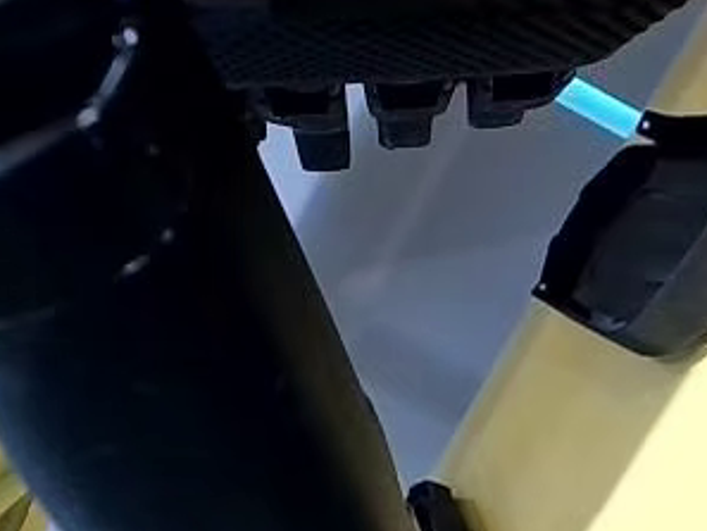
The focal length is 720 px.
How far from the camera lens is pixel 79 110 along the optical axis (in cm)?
5.4

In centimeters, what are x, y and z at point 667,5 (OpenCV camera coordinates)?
(3.2, -2.7, 7.8)

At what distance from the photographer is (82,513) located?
0.213 ft

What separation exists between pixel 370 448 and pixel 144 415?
0.092 feet

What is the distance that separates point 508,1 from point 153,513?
0.195 ft

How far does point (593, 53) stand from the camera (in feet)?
0.282

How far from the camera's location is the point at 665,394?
0.364 meters

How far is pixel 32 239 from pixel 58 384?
1.2 cm

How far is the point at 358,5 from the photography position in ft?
0.232

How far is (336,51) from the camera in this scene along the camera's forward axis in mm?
78

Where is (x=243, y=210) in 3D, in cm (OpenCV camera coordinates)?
(-1.0, -0.5, 6.4)

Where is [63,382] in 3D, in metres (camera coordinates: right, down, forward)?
(-0.024, 0.009, 0.058)

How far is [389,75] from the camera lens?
0.085 meters

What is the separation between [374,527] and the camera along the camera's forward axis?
79mm

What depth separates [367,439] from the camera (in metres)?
0.078
